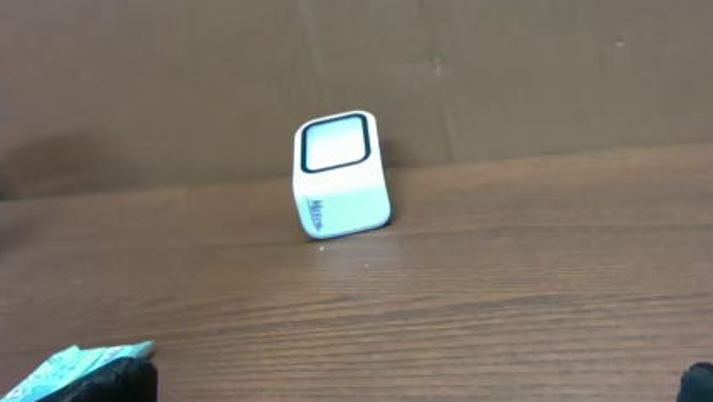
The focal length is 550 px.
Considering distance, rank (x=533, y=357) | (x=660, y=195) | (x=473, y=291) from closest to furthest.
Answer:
(x=533, y=357), (x=473, y=291), (x=660, y=195)

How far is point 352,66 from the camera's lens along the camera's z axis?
637mm

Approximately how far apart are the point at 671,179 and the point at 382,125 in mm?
326

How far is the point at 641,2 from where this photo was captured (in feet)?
1.611

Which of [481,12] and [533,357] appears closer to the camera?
[533,357]

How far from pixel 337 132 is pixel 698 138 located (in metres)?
0.379

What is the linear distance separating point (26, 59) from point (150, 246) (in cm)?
38.9

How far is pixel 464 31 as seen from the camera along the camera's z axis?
0.568 metres

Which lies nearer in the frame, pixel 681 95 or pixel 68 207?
pixel 681 95

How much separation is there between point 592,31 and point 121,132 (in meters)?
0.652

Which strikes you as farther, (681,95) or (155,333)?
(681,95)

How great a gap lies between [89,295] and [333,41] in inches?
14.52

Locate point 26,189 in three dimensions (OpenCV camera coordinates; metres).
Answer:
(-0.543, -0.020, 0.967)

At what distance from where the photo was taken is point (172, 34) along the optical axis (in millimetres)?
710

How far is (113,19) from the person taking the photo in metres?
0.732

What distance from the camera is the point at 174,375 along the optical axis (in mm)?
424

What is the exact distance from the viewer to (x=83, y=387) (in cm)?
8.4

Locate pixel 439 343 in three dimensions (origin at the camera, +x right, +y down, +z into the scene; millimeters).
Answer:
(58, 98, 373)

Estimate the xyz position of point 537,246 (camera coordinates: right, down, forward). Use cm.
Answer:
(15.1, 3.8, 44.3)

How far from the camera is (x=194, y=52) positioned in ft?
2.329

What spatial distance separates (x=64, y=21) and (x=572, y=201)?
689 mm

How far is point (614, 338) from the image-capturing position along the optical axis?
33.2 centimetres

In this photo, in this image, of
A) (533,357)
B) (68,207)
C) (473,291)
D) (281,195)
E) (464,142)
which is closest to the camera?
(533,357)
